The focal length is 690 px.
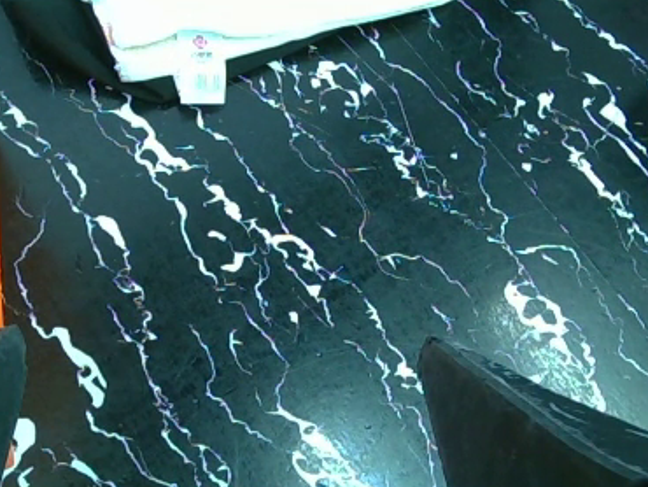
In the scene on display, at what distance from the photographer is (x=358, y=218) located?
436 millimetres

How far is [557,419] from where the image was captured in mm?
100

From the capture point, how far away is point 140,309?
390 mm

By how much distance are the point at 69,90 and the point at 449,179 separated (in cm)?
25.4

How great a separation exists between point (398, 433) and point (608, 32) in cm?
33.4

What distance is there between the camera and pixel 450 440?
13.5 centimetres

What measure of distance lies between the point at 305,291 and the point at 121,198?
0.416ft

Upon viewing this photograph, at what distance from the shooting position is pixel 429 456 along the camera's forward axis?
1.284 feet

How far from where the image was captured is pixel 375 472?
382mm

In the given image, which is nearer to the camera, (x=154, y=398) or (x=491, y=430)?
(x=491, y=430)

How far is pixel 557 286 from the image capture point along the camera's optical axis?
0.444 meters

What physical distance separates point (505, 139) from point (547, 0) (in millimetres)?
126

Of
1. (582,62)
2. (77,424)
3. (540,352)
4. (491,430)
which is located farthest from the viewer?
(582,62)

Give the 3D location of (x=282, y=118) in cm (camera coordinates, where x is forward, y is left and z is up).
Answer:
(45.2, 2.8, 8.2)

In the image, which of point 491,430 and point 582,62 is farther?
point 582,62

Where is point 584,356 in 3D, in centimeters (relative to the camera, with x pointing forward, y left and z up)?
(43.1, -15.5, -6.8)

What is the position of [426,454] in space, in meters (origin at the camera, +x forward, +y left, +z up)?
(0.391, -0.057, -0.119)

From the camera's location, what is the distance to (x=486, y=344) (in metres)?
0.422

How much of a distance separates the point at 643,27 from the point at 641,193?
0.137 metres

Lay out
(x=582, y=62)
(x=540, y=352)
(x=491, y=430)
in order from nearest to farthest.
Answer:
(x=491, y=430) < (x=540, y=352) < (x=582, y=62)

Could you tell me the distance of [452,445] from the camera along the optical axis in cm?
13.4

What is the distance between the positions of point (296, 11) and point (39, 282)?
0.798 ft
